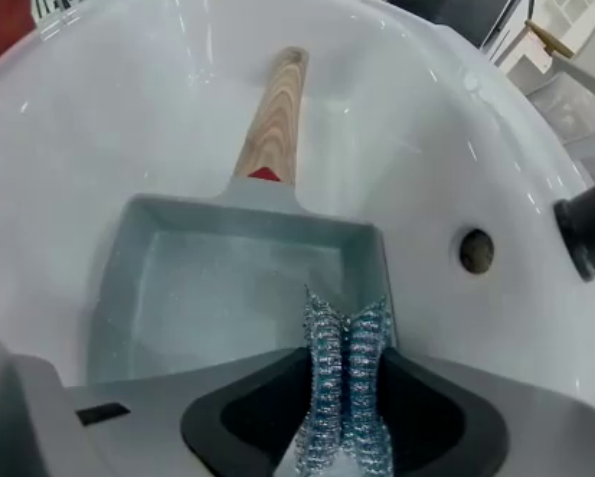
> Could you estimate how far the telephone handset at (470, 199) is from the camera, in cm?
I don't see the telephone handset anywhere in the frame.
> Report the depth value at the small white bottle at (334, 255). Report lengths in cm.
This photo doesn't show any small white bottle.
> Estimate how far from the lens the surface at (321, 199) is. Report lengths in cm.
The distance between the lens and the surface at (321, 199) is 17.8 centimetres.
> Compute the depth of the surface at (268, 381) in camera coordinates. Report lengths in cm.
The estimated depth of the surface at (268, 381) from the camera is 6.8 centimetres.
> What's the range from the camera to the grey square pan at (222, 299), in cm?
The grey square pan at (222, 299) lies at roughly 14.2 centimetres from the camera.
